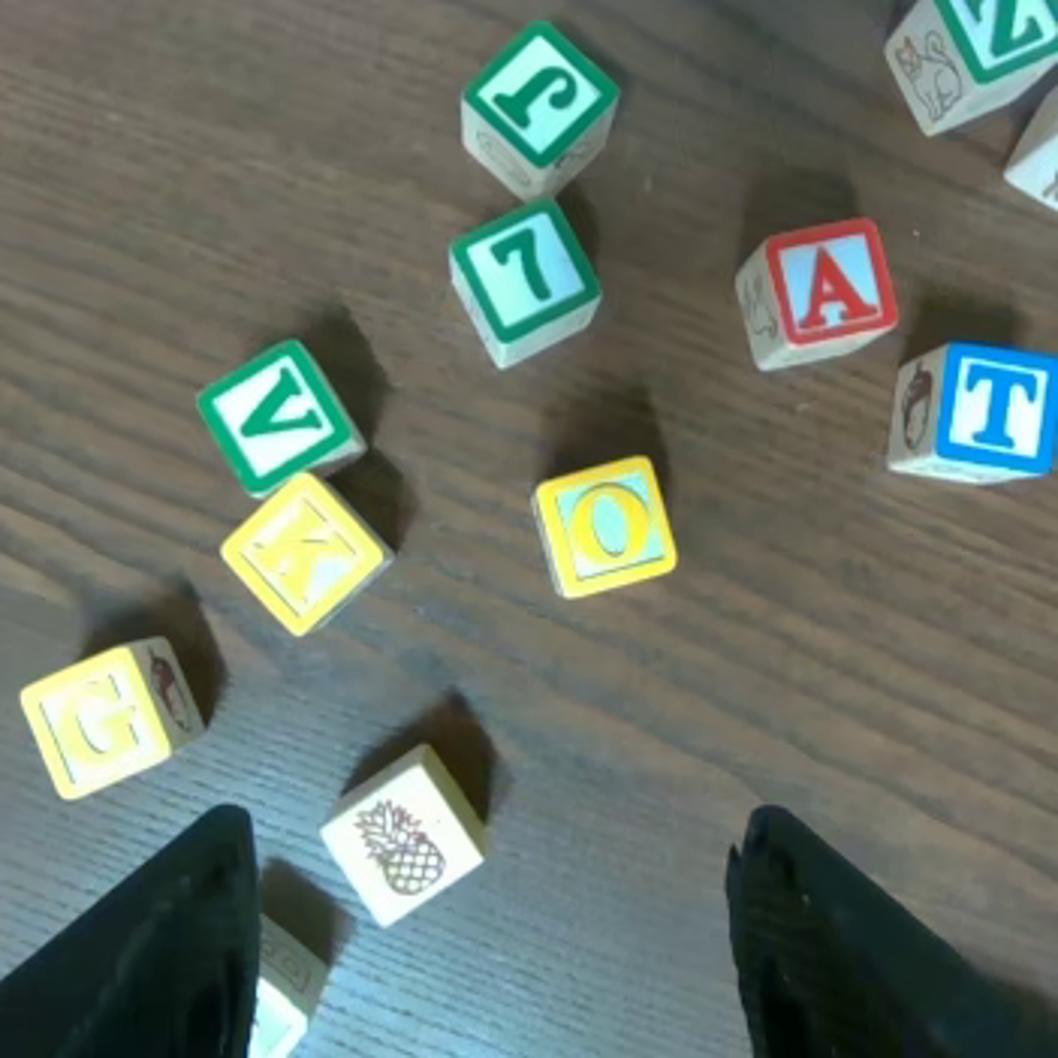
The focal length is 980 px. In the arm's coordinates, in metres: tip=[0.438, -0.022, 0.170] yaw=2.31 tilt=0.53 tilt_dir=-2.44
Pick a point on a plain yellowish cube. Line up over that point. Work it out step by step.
Plain yellowish cube: at (113, 715)
Going straight down, the gripper lands at: (465, 688)
Gap right in the picture ≈ -0.086 m
Gap up in the picture ≈ -0.005 m
Picture right, in the arm's axes = (cos(yaw), sin(yaw)) = (cos(2.31), sin(2.31)) = (-0.674, 0.739)
Picture up, in the arm's axes = (-sin(yaw), cos(yaw)) = (-0.739, -0.674)
Move = gap right · picture right + gap up · picture up = -0.086 · (-0.674, 0.739) + (-0.005) · (-0.739, -0.674) = (0.062, -0.060) m
New position = tip + move = (0.438, -0.022) + (0.062, -0.060) = (0.500, -0.082) m
Distance to move = √(0.062² + (-0.060)²) = 0.086 m
Lined up before moving (within 0.02 m)? 0.086 ≥ 0.02, so no
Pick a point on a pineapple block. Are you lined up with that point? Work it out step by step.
Pineapple block: at (402, 833)
Going straight down, the gripper lands at: (465, 688)
Gap right in the picture ≈ -0.015 m
Gap up in the picture ≈ -0.033 m
Picture right, in the arm's axes = (cos(yaw), sin(yaw)) = (cos(2.31), sin(2.31)) = (-0.674, 0.739)
Picture up, in the arm's axes = (-sin(yaw), cos(yaw)) = (-0.739, -0.674)
Move = gap right · picture right + gap up · picture up = -0.015 · (-0.674, 0.739) + (-0.033) · (-0.739, -0.674) = (0.034, 0.011) m
New position = tip + move = (0.438, -0.022) + (0.034, 0.011) = (0.472, -0.011) m
Distance to move = √(0.034² + 0.011²) = 0.036 m
Lined up (within 0.02 m)? 0.036 ≥ 0.02, so no
